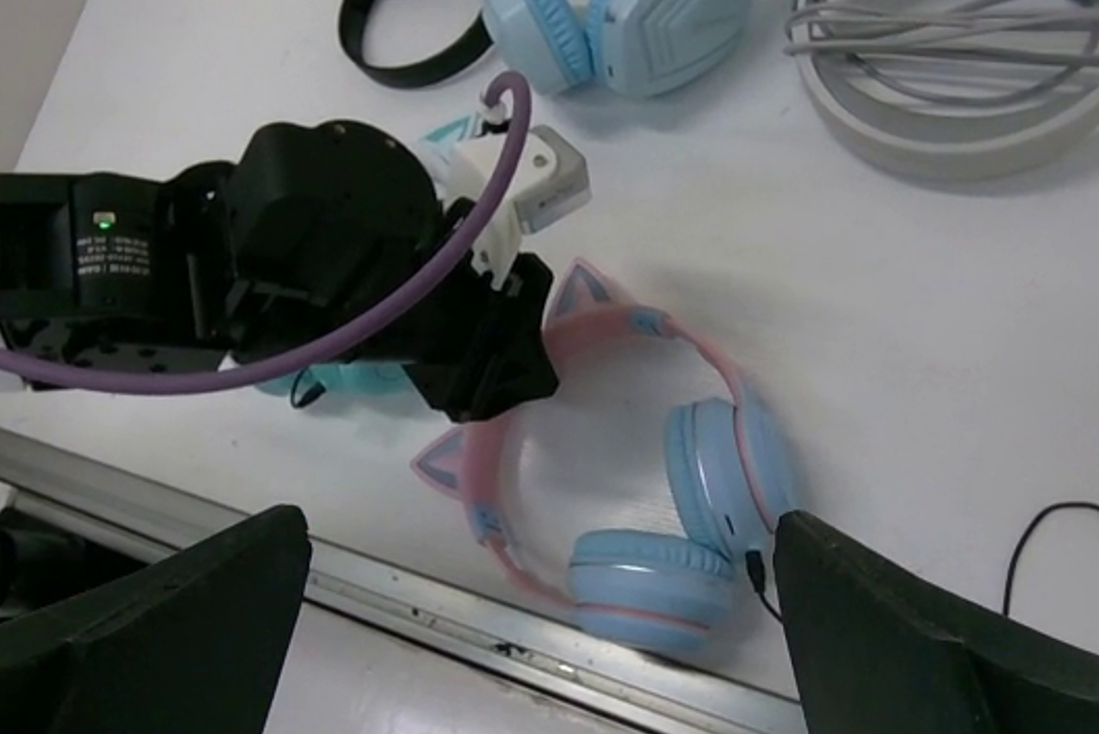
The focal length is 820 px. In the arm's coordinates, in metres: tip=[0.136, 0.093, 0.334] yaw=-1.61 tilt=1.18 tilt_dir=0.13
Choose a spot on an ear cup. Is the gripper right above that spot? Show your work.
Ear cup: at (649, 591)
Going straight down, the gripper lands at: (790, 609)
Gap right in the image: about -0.057 m
Gap up in the image: about 0.007 m
Image right, in the arm's axes = (cos(yaw), sin(yaw)) = (cos(-1.61), sin(-1.61)) = (-0.039, -0.999)
Image up, in the arm's axes = (-sin(yaw), cos(yaw)) = (0.999, -0.039)
Move = gap right * image right + gap up * image up = -0.057 * (-0.039, -0.999) + 0.007 * (0.999, -0.039) = (0.009, 0.057) m
Target = tip + move = (0.136, 0.093) + (0.009, 0.057) = (0.145, 0.150) m
Distance to move = sqrt(0.009^2 + 0.057^2) = 0.058 m
Lined up (within 0.02 m)? 0.058 >= 0.02, so no
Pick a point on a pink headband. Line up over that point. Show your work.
Pink headband: at (595, 312)
Going straight down, the gripper lands at: (790, 609)
Gap right in the image: about -0.101 m
Gap up in the image: about 0.176 m
Image right, in the arm's axes = (cos(yaw), sin(yaw)) = (cos(-1.61), sin(-1.61)) = (-0.039, -0.999)
Image up, in the arm's axes = (-sin(yaw), cos(yaw)) = (0.999, -0.039)
Move = gap right * image right + gap up * image up = -0.101 * (-0.039, -0.999) + 0.176 * (0.999, -0.039) = (0.180, 0.094) m
Target = tip + move = (0.136, 0.093) + (0.180, 0.094) = (0.316, 0.187) m
Distance to move = sqrt(0.180^2 + 0.094^2) = 0.203 m
Already lined up (within 0.02 m)? 0.203 >= 0.02, so no
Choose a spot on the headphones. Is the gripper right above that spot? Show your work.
Headphones: at (667, 9)
Going straight down, the gripper lands at: (790, 609)
Gap right in the image: about -0.035 m
Gap up in the image: about 0.337 m
Image right, in the arm's axes = (cos(yaw), sin(yaw)) = (cos(-1.61), sin(-1.61)) = (-0.039, -0.999)
Image up, in the arm's axes = (-sin(yaw), cos(yaw)) = (0.999, -0.039)
Move = gap right * image right + gap up * image up = -0.035 * (-0.039, -0.999) + 0.337 * (0.999, -0.039) = (0.338, 0.022) m
Target = tip + move = (0.136, 0.093) + (0.338, 0.022) = (0.474, 0.115) m
Distance to move = sqrt(0.338^2 + 0.022^2) = 0.339 m
Lined up (within 0.02 m)? 0.339 >= 0.02, so no
